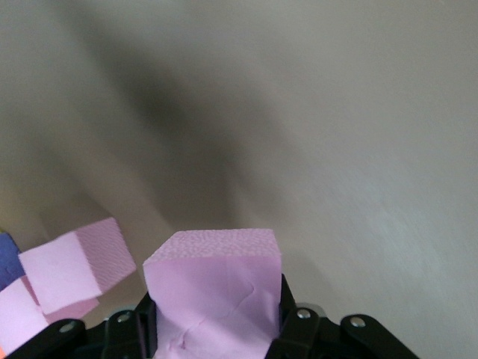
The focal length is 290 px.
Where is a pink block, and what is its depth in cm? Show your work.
Pixel: (216, 288)
Edges: (149, 293), (280, 293)
Span in the image = 280 - 149 = 131 px
Physical span ≈ 5.7 cm
Depth = focal length * physical span / span in the image = 290 * 5.7 / 131 = 12.6 cm
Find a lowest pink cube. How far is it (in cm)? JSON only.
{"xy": [18, 318], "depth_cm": 25.3}
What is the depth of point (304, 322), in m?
0.108
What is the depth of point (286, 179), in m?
0.267
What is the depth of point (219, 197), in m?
0.279
